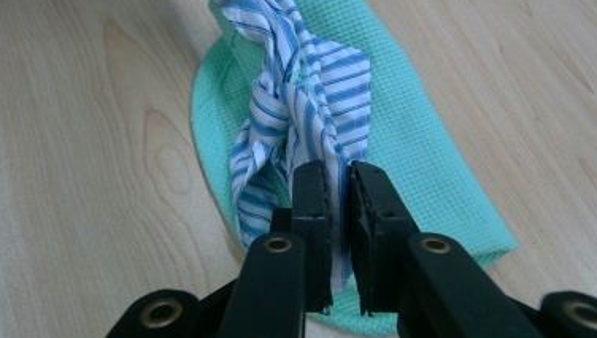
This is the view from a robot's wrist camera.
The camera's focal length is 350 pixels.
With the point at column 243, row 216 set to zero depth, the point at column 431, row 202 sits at 2.7 cm.
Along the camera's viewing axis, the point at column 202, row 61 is 18.0 cm out.
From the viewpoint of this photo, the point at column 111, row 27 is 17.6 cm away.
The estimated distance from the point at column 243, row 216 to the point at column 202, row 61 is 9.2 cm.
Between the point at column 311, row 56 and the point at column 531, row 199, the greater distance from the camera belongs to the point at column 531, row 199.
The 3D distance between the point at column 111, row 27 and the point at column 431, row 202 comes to 18.0 cm.
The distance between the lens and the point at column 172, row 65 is 17.5 cm.
